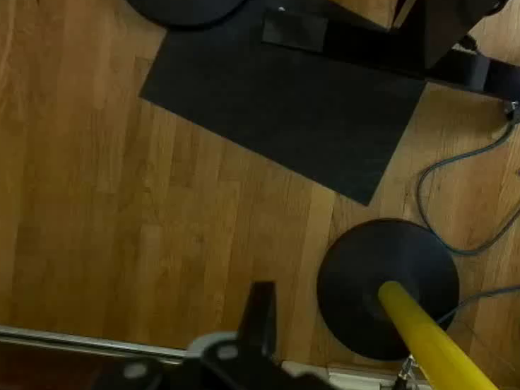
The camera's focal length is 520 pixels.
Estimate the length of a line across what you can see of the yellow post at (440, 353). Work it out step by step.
True span ≈ 6.2 cm
Edge pixels: (422, 370), (453, 342)
Span in pixels = √((453 - 422)² + (370 - 342)²) = 42 px
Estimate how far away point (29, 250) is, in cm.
118.1
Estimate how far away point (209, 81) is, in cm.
114.1
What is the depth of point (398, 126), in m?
1.16
